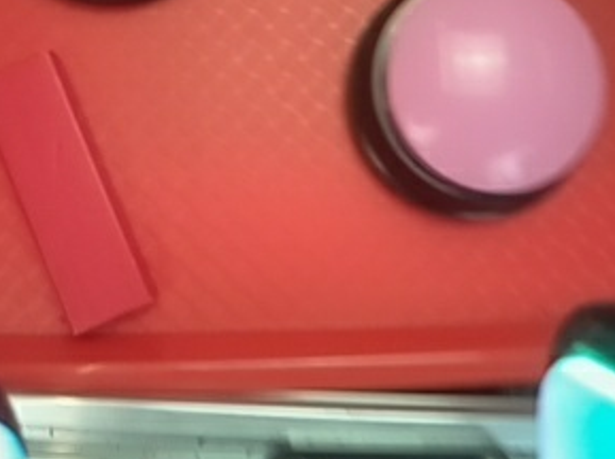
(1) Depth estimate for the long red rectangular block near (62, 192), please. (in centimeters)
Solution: about 24.1 cm
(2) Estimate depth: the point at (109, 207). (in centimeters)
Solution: about 23.9 cm
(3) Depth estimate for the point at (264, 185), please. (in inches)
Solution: about 10.0 in
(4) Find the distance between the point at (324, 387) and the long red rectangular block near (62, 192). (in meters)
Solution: about 0.112 m
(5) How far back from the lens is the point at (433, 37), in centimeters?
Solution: about 23.3 cm
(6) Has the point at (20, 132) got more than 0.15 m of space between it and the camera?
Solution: yes
